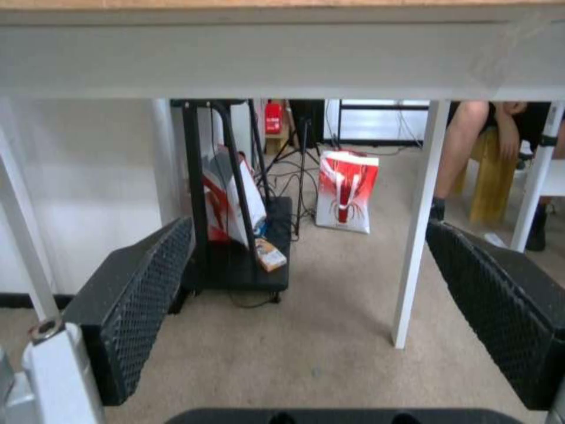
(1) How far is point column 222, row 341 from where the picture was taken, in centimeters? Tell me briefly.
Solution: Point column 222, row 341 appears at a camera distance of 96 centimeters.
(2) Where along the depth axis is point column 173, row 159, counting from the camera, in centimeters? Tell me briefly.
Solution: The camera sees point column 173, row 159 at a depth of 103 centimeters.
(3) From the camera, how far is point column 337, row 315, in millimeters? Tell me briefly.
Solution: The z-distance from the camera to point column 337, row 315 is 1058 millimeters.
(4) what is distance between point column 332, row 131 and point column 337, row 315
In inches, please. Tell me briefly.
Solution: Point column 337, row 315 lies at a distance from point column 332, row 131 of about 79 inches.
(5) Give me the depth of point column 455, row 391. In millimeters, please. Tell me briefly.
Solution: Point column 455, row 391 has a depth from the camera of 801 millimeters.
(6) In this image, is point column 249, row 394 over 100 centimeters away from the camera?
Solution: Nope
